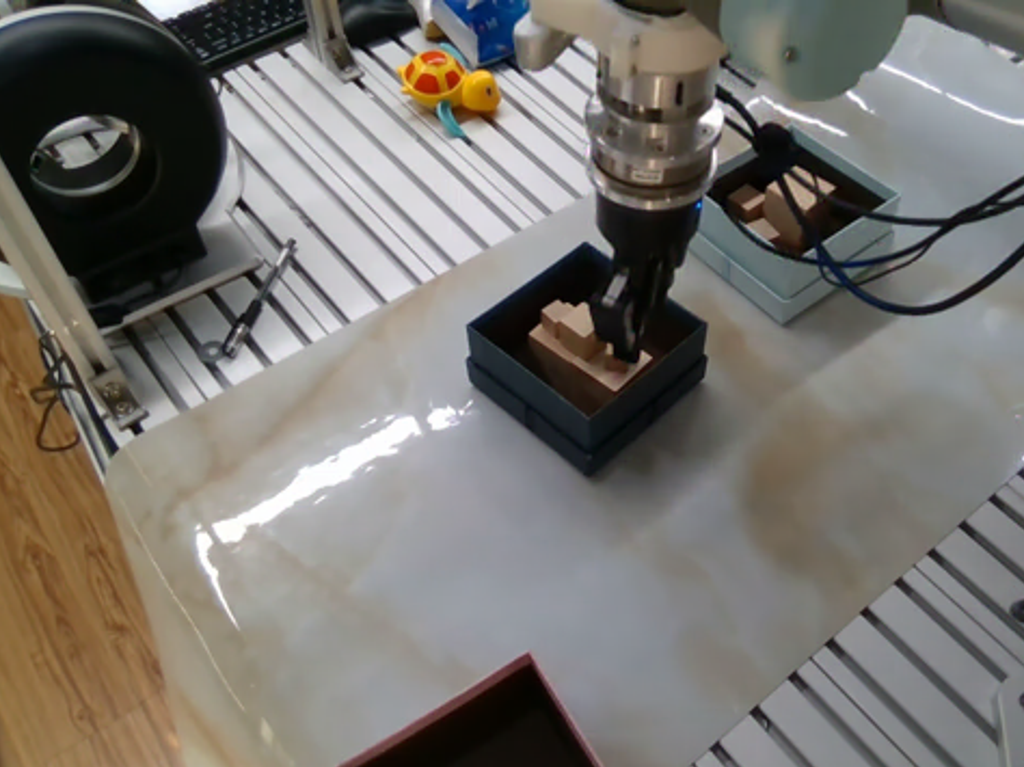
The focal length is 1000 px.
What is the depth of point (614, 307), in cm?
68.7
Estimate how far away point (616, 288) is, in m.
0.690
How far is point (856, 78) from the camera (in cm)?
48.3
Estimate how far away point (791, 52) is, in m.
0.453
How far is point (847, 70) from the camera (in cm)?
47.5
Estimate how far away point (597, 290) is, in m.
0.689
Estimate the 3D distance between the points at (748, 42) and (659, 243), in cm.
22.4
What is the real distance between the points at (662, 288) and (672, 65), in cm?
24.1
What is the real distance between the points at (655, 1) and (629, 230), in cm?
16.6
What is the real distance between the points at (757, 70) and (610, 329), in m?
0.285
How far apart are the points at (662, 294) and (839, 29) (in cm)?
36.2
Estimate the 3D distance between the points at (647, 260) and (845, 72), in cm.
25.4
